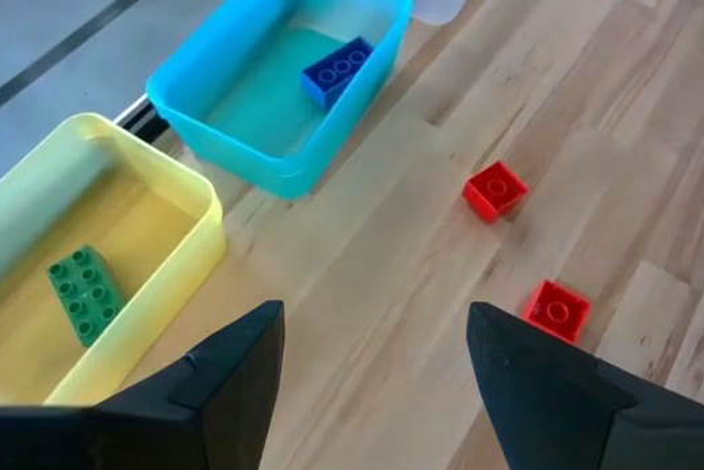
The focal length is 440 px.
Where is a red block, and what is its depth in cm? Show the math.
Location: (496, 190)
Edge pixels: (474, 210), (510, 174)
Size in pixels = √((510 − 474)² + (210 − 174)²) = 51 px
Actual size ≈ 3.7 cm
Depth = focal length × actual size / size in pixels = 440 × 3.7 / 51 = 31.9 cm
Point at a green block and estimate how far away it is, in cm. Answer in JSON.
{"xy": [84, 285], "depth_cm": 28.7}
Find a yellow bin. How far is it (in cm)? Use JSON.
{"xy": [99, 191], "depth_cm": 33.0}
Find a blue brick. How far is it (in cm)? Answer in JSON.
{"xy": [328, 76], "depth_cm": 35.2}
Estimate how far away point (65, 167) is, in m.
0.30
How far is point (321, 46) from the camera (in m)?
0.40
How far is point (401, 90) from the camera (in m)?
0.38
